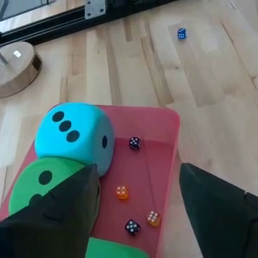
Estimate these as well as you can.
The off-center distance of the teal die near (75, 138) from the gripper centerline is 6.1 centimeters left.
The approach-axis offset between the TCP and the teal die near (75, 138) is 15.6 centimeters.
